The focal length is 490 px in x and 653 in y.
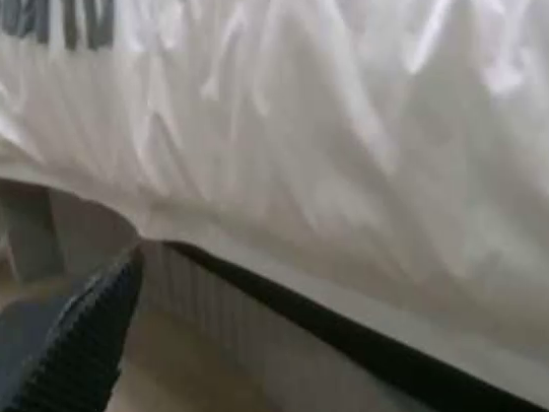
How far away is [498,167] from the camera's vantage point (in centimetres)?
30.6

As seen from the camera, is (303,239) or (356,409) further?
(356,409)

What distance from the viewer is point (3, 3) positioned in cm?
73.2

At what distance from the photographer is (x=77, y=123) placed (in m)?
0.67

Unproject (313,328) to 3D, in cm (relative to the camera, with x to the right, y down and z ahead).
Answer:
(4.8, 10.9, 58.5)

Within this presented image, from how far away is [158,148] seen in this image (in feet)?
1.81

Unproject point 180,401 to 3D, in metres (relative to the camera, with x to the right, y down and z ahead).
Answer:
(-0.142, 0.225, 0.764)

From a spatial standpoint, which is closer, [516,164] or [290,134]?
[516,164]

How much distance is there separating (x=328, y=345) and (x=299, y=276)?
124mm

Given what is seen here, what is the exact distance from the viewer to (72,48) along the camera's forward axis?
2.076 feet

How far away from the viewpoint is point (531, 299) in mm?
308

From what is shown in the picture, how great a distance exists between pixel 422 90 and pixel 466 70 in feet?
0.10

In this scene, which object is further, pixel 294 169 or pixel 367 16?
pixel 294 169

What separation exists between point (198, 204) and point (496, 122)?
1.052 ft

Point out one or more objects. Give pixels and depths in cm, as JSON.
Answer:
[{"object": "white sheet", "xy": [387, 93], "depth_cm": 35.3}]

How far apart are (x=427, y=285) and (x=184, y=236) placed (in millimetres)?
306

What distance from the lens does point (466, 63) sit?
314 mm

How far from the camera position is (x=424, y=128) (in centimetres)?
33.6
